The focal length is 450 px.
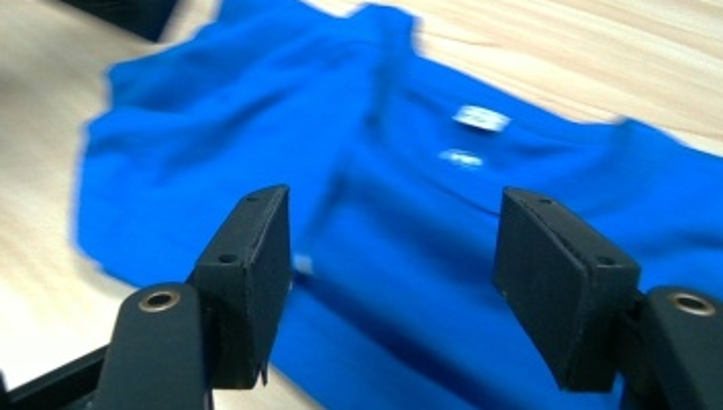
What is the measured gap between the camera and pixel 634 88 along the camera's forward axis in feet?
0.68

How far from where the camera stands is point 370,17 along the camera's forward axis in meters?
0.21

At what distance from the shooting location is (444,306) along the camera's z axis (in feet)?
0.47

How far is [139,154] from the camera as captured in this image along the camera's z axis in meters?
0.17

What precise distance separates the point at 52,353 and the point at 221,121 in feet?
0.33

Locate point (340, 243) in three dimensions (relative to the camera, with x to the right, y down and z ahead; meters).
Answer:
(-0.007, 0.013, 0.151)

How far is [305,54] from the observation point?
0.20m

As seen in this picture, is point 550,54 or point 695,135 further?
point 550,54

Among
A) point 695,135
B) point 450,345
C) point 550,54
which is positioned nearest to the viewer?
point 450,345

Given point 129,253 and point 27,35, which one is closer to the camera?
point 129,253

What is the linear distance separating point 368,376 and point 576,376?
0.08m

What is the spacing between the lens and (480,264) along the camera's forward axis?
0.14 m

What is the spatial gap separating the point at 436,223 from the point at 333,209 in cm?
3.6

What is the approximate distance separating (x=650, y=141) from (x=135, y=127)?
203mm

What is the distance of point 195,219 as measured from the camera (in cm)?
16.0

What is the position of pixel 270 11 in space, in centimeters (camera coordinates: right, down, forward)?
(-4.5, -9.7, 21.8)

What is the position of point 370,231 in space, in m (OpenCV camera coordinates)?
(0.003, 0.009, 0.153)

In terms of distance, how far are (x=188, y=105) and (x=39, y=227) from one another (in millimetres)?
75

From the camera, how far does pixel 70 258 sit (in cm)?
16.0

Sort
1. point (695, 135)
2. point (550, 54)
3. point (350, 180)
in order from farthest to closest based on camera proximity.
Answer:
point (550, 54), point (695, 135), point (350, 180)

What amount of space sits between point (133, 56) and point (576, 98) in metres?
0.22

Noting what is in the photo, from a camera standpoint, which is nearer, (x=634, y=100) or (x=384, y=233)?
(x=384, y=233)

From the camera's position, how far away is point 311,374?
0.14m
